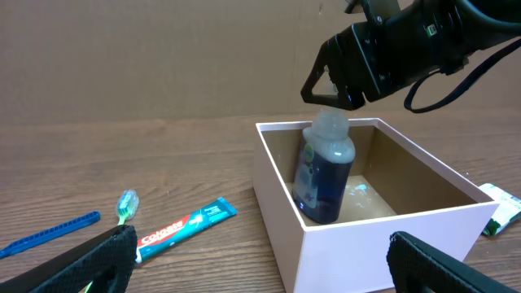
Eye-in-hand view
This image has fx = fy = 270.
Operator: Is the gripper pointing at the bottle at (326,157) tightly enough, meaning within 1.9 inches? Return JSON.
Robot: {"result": false}
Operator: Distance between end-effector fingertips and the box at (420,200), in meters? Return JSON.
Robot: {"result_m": 0.272}
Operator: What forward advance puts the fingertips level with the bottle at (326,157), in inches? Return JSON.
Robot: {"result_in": 7.3}
